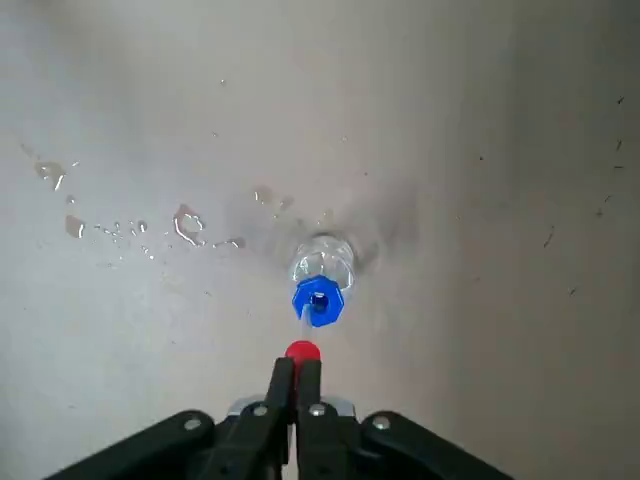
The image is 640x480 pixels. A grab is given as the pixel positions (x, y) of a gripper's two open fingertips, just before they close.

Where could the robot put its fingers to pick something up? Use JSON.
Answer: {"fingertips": [[284, 275], [360, 290]]}

